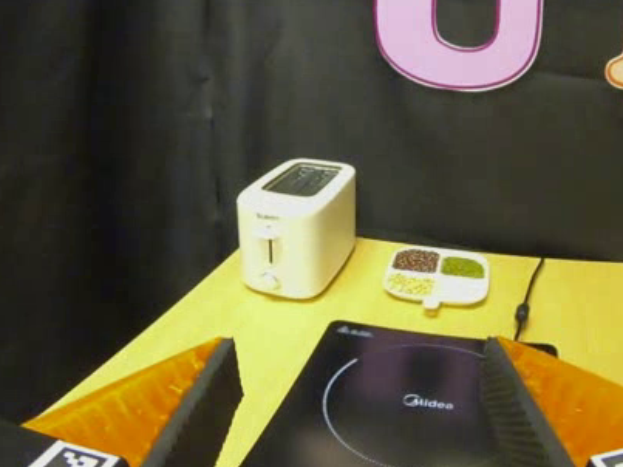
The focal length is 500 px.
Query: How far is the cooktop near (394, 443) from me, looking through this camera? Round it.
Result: 41 centimetres
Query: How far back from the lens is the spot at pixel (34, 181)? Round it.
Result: 67 centimetres
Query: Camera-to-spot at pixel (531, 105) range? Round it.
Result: 71 centimetres
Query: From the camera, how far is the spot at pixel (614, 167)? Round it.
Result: 69 centimetres
